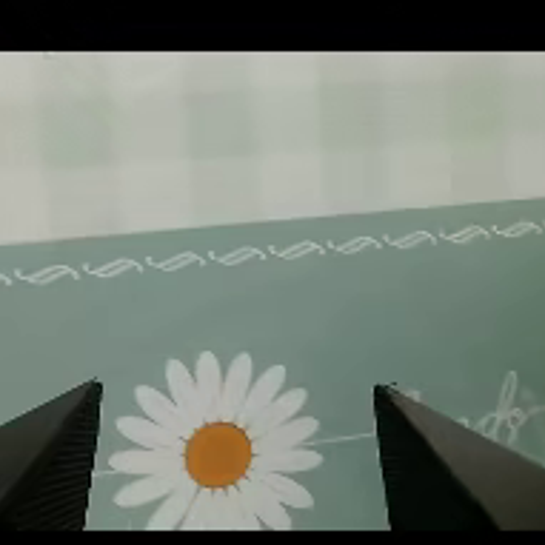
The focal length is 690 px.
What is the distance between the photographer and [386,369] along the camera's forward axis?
0.402 m

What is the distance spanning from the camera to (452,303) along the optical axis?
413mm

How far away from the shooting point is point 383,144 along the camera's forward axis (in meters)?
0.406

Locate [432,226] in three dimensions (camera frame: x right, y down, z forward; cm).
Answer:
(9.4, -2.7, 41.1)

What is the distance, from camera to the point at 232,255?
1.262ft

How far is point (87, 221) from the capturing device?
1.206ft

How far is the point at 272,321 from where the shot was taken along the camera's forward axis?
0.388m

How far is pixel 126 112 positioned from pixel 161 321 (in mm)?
115

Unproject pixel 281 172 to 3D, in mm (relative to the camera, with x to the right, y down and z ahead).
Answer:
(5, -57, 392)

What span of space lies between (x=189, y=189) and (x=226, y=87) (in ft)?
0.202

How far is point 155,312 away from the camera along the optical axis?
374 millimetres

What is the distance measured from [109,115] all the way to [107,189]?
40 mm

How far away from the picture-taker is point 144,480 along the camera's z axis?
1.204 feet

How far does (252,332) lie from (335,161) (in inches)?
4.31

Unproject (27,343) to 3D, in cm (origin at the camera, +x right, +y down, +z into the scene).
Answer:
(-13.0, 3.8, 35.8)

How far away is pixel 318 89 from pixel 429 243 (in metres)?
0.111

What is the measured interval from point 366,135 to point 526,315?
14.7 cm

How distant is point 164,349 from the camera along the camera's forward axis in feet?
1.227
